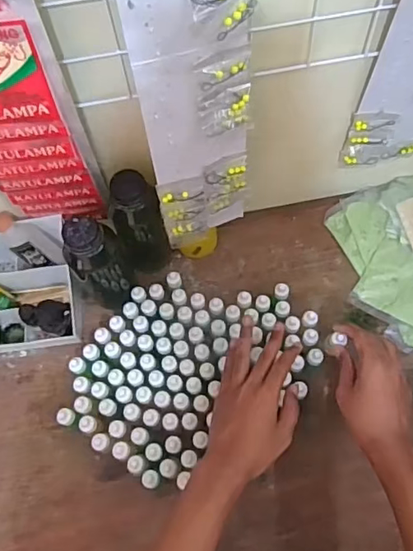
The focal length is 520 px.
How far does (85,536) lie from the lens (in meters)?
0.620

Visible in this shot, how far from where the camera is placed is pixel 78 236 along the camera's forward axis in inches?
21.56

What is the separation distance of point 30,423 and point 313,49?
1.783ft

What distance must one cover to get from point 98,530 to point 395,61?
598mm

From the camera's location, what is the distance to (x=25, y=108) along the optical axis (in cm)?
43.3

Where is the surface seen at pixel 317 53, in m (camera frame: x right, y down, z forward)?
(0.106, -0.212, 0.478)

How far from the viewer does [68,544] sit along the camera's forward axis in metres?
0.618

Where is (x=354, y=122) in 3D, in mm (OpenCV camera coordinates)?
(172, -178, 586)

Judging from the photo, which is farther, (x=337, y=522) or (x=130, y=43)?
(x=337, y=522)

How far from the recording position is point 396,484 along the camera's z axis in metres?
0.488

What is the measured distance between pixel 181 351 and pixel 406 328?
28.6cm

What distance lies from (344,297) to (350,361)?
0.142 m

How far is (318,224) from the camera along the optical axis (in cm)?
73.6

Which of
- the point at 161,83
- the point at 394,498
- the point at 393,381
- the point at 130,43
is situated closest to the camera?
the point at 130,43

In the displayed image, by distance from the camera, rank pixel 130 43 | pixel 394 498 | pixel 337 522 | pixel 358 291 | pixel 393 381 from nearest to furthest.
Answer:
pixel 130 43 → pixel 394 498 → pixel 393 381 → pixel 337 522 → pixel 358 291

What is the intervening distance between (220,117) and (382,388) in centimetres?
31.1

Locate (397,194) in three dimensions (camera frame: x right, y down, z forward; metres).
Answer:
(0.268, -0.115, 0.717)

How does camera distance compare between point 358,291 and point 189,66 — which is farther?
point 358,291

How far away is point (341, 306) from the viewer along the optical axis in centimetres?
69.3

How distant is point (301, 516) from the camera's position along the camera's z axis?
2.020 ft

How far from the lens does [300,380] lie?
622 mm

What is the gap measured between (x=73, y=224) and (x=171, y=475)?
29.4cm
